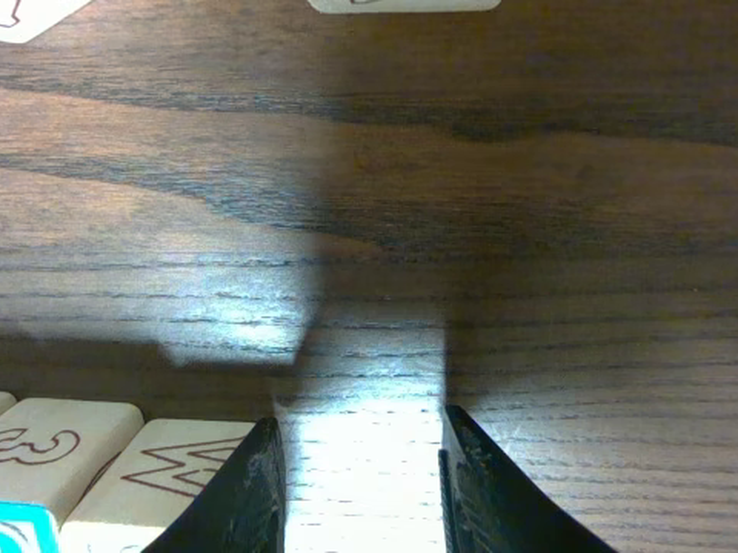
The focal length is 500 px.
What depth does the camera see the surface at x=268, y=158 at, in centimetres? 8.9 cm
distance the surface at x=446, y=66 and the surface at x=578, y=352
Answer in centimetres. 5.8 cm
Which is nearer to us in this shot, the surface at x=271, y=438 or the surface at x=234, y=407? The surface at x=271, y=438
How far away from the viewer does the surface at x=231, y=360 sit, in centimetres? 10.3 cm
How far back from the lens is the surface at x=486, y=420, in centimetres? 10.2 cm
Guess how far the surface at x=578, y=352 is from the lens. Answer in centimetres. 9.6 cm
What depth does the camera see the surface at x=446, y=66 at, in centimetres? 8.3 cm
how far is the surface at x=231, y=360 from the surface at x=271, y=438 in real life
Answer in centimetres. 2.4 cm
